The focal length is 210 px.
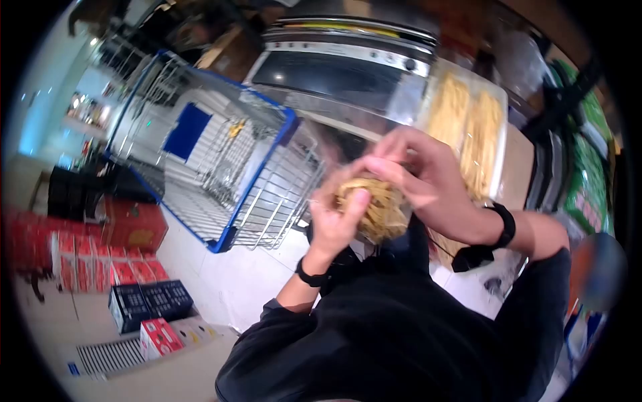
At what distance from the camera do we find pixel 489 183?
343 mm

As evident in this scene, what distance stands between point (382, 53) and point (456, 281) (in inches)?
48.65

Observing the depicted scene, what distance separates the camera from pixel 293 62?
1.534 feet

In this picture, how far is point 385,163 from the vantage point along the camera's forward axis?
0.648 feet

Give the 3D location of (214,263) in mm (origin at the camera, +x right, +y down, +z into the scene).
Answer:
(-784, 485, 1435)

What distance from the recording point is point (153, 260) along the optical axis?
1.582 m

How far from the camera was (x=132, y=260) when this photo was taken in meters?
1.286

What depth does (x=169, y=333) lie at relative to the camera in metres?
0.908

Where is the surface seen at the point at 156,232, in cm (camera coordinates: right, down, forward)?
(-152.4, 29.5, 153.9)

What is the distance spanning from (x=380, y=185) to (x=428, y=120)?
0.312 m

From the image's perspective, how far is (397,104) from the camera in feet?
1.229

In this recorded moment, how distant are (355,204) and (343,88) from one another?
0.312m

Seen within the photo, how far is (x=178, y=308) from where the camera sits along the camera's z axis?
124.1cm

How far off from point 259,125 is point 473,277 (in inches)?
59.51

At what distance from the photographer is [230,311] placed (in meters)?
1.355

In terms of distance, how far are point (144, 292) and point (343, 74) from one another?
1798 mm

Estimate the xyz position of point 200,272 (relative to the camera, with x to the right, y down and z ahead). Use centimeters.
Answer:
(-96.4, 60.0, 147.2)

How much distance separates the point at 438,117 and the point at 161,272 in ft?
7.638
